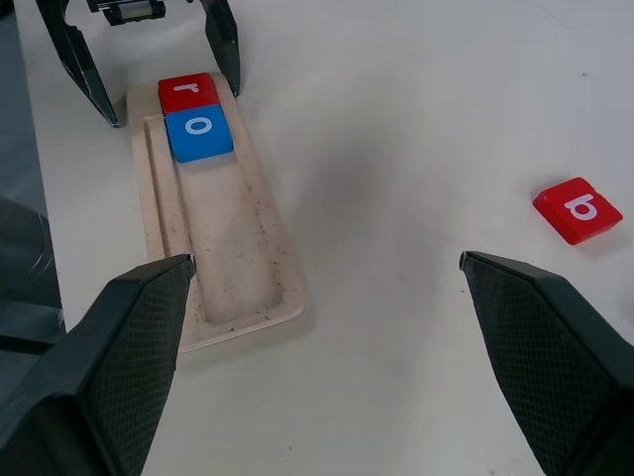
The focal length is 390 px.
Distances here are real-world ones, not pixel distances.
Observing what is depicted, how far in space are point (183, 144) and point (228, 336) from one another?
0.392ft

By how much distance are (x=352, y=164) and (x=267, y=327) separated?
0.11 m

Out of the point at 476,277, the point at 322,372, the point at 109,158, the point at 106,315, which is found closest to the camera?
the point at 106,315

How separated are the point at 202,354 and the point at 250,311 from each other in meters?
0.03

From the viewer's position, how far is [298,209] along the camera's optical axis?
0.687 ft

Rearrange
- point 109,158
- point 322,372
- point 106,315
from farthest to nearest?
point 109,158, point 322,372, point 106,315

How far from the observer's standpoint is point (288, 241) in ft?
0.65

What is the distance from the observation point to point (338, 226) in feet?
0.67

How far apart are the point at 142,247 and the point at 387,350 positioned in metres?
0.13

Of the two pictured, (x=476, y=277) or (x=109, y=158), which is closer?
(x=476, y=277)

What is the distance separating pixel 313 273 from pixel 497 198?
0.392 feet

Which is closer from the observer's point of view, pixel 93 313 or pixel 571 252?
pixel 93 313

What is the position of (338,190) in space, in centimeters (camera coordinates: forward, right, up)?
(22.0, 1.5, 2.6)

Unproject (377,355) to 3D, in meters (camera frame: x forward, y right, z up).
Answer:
(0.168, 0.028, -0.050)

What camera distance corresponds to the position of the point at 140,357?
6.9 cm

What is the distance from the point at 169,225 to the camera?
205 mm

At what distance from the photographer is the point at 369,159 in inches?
9.34

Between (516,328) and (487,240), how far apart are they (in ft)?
0.46

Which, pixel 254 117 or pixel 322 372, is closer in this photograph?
pixel 322 372

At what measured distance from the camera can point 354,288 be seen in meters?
0.18

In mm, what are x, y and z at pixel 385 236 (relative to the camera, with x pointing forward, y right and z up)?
(204, 38, 1)

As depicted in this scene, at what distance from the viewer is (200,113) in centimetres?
24.0

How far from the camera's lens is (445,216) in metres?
0.21
